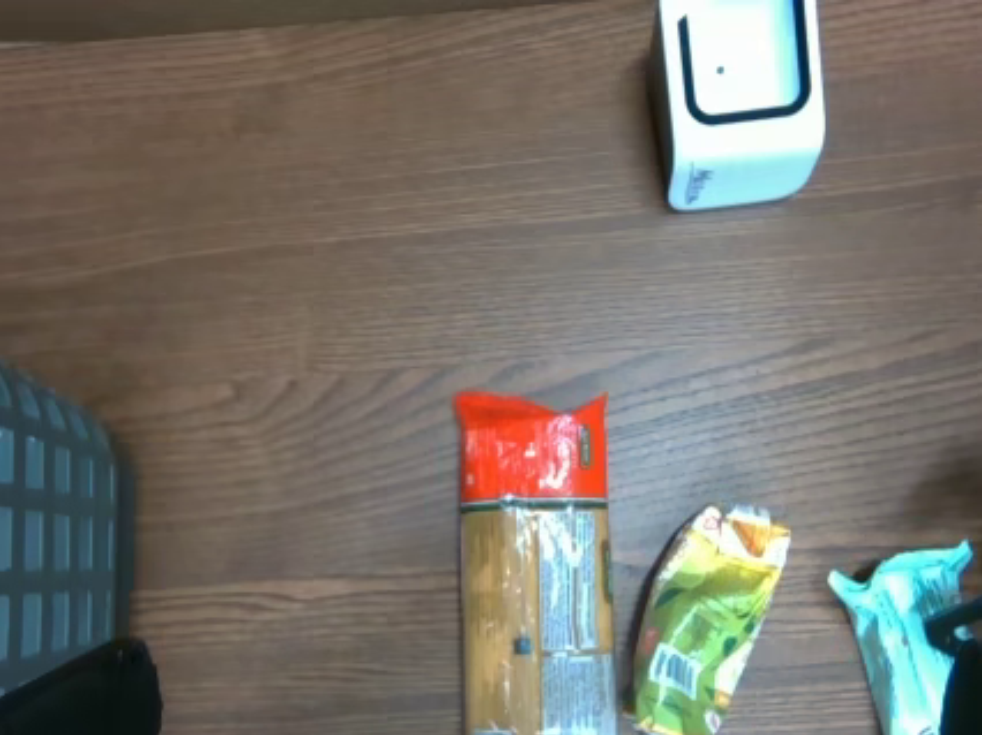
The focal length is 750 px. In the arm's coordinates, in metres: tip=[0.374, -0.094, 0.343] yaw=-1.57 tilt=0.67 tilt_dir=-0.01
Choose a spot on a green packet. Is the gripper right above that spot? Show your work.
Green packet: at (722, 563)
Spot straight below the gripper: (528, 606)
Gap right in the picture ≈ 0.105 m
Gap up in the picture ≈ 0.024 m
Picture right, in the arm's axes = (cos(yaw), sin(yaw)) = (cos(-1.57), sin(-1.57)) = (0.001, -1.000)
Picture up, in the arm's axes = (-sin(yaw), cos(yaw)) = (1.000, 0.001)
Move = gap right × picture right + gap up × picture up = 0.105 × (0.001, -1.000) + 0.024 × (1.000, 0.001) = (0.024, -0.105) m
Target = tip + move = (0.374, -0.094) + (0.024, -0.105) = (0.398, -0.199) m
Length of the move = √(0.024² + (-0.105)²) = 0.108 m
Lined up (within 0.02 m)? 0.108 ≥ 0.02, so no
